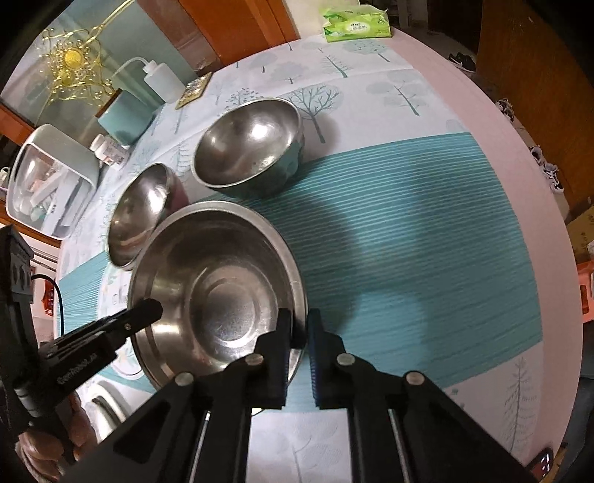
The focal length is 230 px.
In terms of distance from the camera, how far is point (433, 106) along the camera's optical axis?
192mm

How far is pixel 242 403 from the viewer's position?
5.7 centimetres

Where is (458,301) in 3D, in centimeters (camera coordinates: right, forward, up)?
(12.7, 14.4, -3.6)

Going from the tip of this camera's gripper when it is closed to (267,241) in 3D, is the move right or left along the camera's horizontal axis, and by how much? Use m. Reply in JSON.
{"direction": "left", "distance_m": 0.019}

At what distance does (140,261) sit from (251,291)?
99 mm

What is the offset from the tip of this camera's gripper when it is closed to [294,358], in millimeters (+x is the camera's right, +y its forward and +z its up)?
(-3, -15, -19)

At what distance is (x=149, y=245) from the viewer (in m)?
0.156

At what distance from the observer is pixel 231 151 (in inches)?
8.05

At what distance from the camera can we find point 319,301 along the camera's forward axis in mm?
178

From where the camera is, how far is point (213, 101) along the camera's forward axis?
317mm

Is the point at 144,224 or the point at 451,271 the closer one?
the point at 451,271

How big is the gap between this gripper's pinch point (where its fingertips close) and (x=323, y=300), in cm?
5.2

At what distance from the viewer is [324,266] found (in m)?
0.185

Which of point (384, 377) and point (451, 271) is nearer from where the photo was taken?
point (384, 377)

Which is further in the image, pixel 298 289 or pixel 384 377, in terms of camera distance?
pixel 298 289

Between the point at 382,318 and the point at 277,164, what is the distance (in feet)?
0.469

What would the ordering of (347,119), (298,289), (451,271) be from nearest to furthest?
(298,289)
(451,271)
(347,119)

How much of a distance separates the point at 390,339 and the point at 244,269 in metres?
0.126

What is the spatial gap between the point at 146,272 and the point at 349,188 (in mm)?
193

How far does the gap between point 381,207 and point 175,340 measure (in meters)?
0.212

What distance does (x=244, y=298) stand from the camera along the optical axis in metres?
0.178

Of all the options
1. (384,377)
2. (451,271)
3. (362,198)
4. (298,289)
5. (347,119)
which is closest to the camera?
(384,377)

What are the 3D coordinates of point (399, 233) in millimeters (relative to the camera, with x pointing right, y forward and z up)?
(83, 173, 18)

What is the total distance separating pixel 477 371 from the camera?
122 mm

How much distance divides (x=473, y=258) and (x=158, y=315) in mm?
265

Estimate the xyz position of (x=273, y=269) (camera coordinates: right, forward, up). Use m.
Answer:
(-0.017, 0.158, -0.010)

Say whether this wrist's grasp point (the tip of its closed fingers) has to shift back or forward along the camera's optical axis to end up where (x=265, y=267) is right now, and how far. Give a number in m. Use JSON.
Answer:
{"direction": "forward", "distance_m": 0.037}
